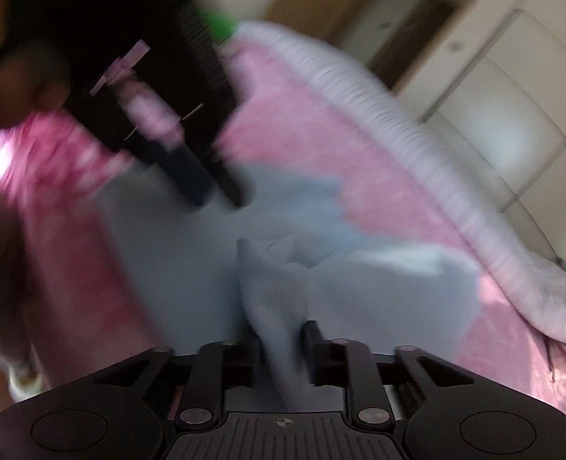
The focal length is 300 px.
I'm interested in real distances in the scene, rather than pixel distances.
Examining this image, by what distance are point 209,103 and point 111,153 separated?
7.9 cm

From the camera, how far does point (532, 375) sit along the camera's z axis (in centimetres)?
47.0

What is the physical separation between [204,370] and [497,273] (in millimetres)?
835

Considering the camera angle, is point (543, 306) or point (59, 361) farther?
point (543, 306)

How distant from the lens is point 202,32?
96 millimetres

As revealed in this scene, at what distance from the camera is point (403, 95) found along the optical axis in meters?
2.01

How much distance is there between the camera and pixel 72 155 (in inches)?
8.36

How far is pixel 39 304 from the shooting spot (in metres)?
0.13

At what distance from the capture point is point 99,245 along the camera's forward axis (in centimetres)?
17.6

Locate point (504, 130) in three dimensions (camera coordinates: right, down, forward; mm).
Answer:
(1516, -730, 1620)

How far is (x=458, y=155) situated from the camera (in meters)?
1.86

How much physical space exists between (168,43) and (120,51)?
2.7 cm

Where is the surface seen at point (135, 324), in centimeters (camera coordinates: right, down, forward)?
(-8.1, 5.0, 14.6)

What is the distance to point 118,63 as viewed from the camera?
11.0 centimetres

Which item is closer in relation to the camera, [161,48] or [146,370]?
[146,370]

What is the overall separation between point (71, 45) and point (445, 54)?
8.025ft

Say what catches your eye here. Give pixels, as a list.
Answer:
- garment (277,291)

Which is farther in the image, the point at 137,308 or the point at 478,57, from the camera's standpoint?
the point at 478,57
